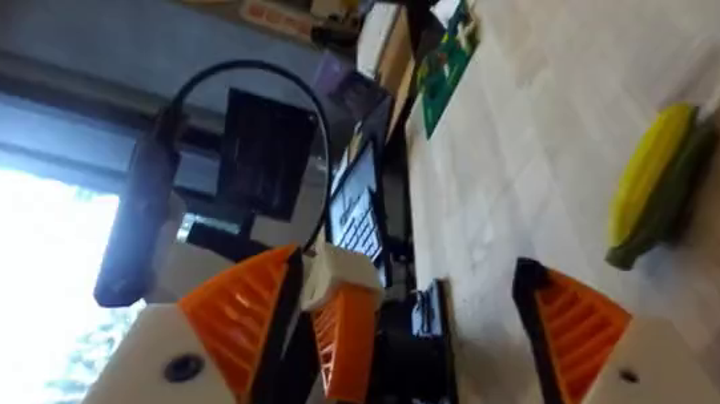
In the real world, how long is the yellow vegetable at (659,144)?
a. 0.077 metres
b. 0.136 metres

a. 0.077 metres

